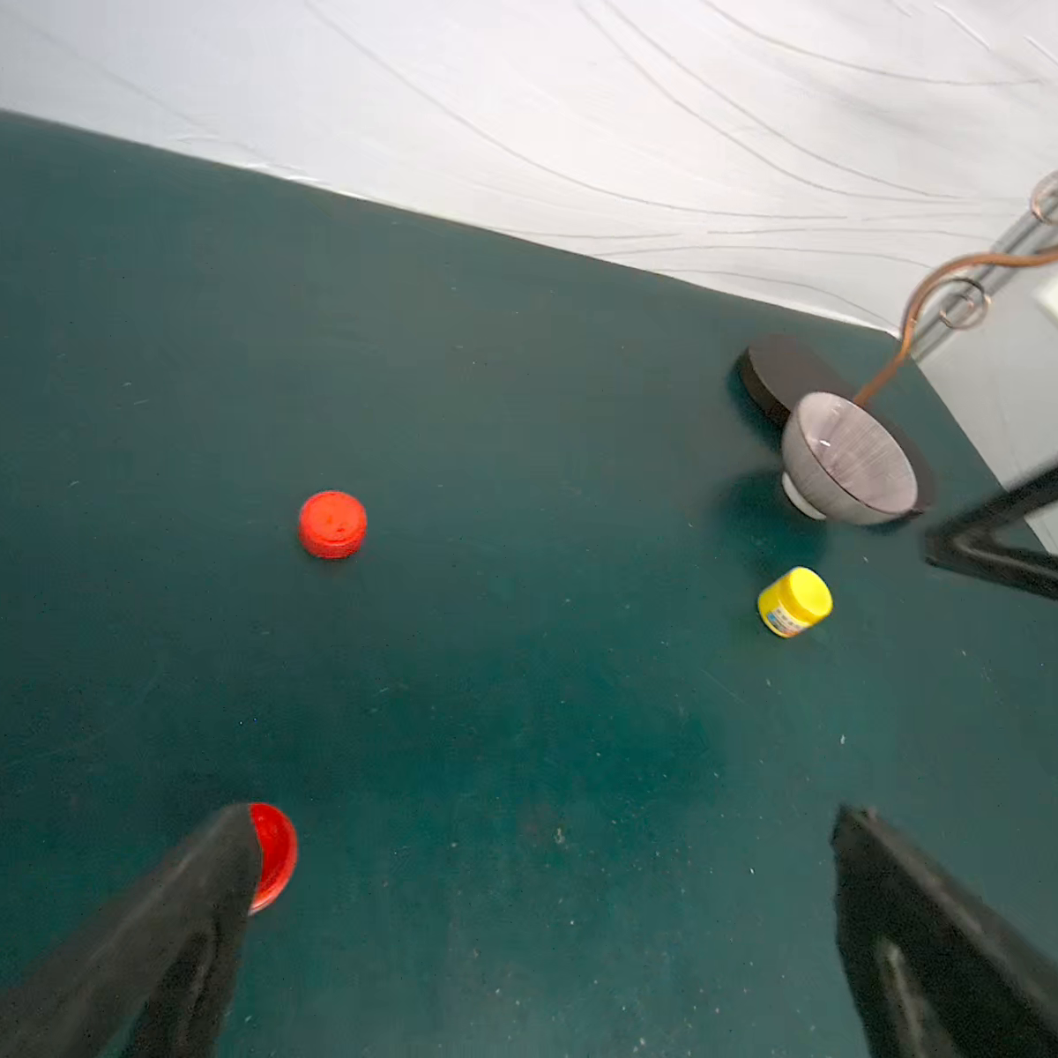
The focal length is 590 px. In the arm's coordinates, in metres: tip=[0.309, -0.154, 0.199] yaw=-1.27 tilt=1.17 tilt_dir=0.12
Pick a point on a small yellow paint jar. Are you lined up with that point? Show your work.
Small yellow paint jar: pixel (796, 600)
Spot straight below the gripper: (367, 941)
Offset right in the picture ≈ 0.233 m
Offset up in the picture ≈ 0.173 m
Picture right, in the arm's axes = (cos(yaw), sin(yaw)) = (cos(-1.27), sin(-1.27)) = (0.296, -0.955)
Picture up, in the arm's axes = (-sin(yaw), cos(yaw)) = (0.955, 0.296)
Move = offset right × picture right + offset up × picture up = 0.233 × (0.296, -0.955) + 0.173 × (0.955, 0.296) = (0.234, -0.171) m
Goal = tip + move = (0.309, -0.154) + (0.234, -0.171) = (0.543, -0.325) m
Distance to move = √(0.234² + (-0.171)²) = 0.290 m
Lined up (within 0.02 m)? 0.290 ≥ 0.02, so no
